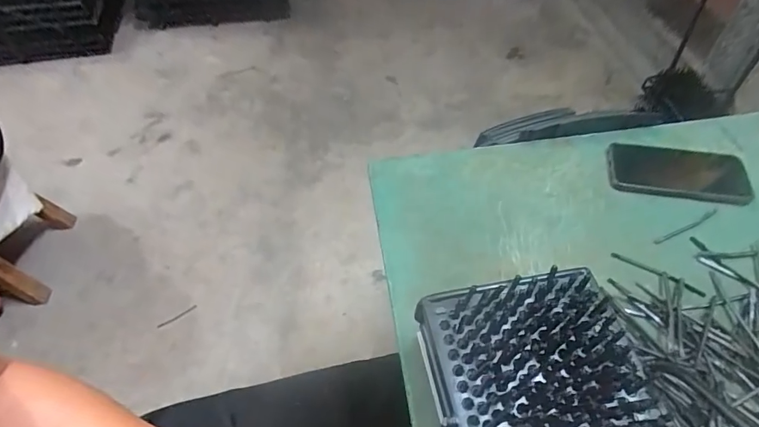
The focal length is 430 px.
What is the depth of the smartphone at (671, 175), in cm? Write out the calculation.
Edges: (607, 165), (751, 183)
True size parallel to the image plane ≈ 17.8 cm
Size in pixels = √((751 − 607)² + (183 − 165)²) = 145 px
Distance = focal length × true size ÷ size in pixels = 430 × 17.8 ÷ 145 = 52.8 cm
